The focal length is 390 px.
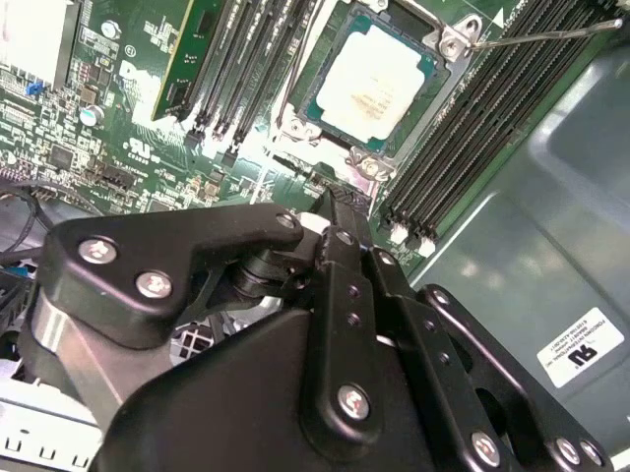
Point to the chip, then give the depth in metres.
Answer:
(372, 79), 0.186 metres

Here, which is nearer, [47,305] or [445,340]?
[47,305]

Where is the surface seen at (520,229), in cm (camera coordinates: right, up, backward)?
(10.3, 0.2, -19.3)

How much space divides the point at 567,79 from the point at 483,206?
0.07 metres

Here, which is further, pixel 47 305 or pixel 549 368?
pixel 549 368

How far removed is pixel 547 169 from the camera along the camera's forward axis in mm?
193

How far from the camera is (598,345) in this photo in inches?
5.39

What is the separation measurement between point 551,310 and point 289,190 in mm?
143

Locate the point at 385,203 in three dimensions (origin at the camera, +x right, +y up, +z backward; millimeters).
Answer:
(43, 18, -231)

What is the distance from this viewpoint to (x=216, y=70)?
0.19 meters

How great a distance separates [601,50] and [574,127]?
39 mm

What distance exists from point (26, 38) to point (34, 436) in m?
0.21

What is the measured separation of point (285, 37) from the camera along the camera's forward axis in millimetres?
183

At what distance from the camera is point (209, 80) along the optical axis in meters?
0.19

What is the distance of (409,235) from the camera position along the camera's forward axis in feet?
0.76

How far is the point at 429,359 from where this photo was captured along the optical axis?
82 millimetres

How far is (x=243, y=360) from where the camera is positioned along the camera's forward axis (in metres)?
0.07

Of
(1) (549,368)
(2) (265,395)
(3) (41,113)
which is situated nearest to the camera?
(2) (265,395)
